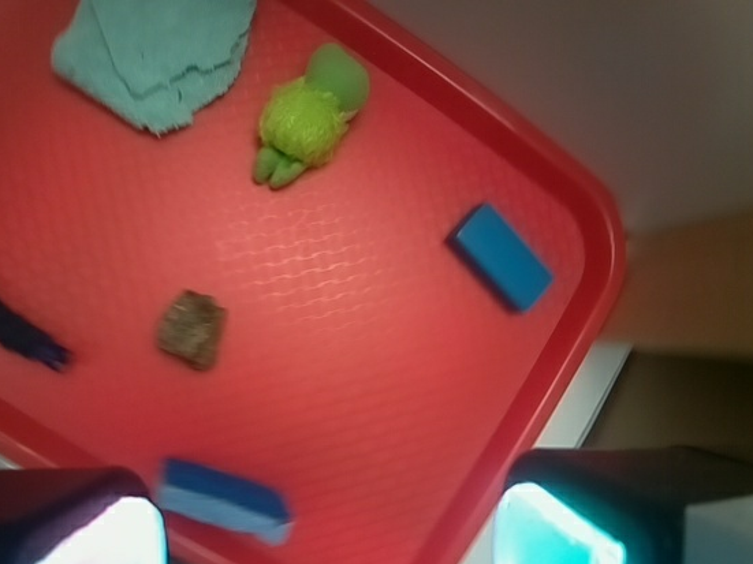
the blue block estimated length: 6.7 centimeters
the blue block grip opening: 3.4 centimeters
